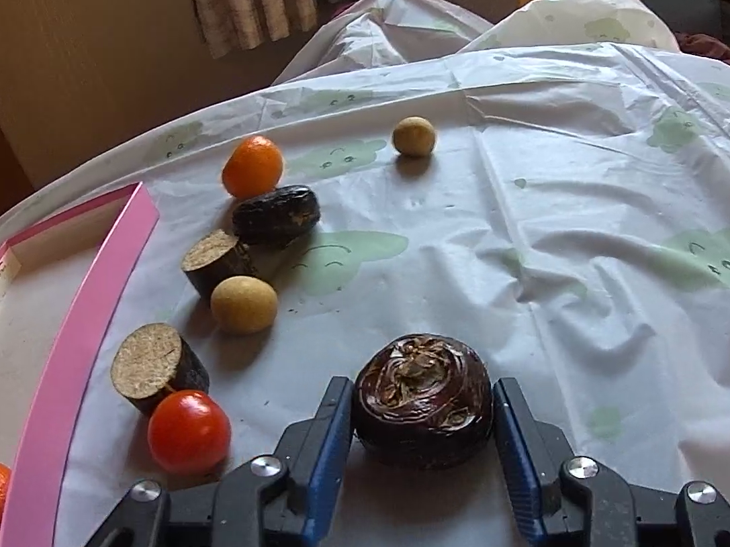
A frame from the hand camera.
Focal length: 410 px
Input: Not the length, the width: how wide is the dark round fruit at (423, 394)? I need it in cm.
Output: 3.8 centimeters.
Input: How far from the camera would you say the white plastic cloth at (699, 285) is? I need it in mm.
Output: 144 millimeters.
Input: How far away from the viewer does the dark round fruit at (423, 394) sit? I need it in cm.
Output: 10.8 centimeters.
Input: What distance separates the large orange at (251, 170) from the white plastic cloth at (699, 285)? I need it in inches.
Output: 9.4 inches.
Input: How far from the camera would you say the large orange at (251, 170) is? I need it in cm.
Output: 22.2 centimeters.
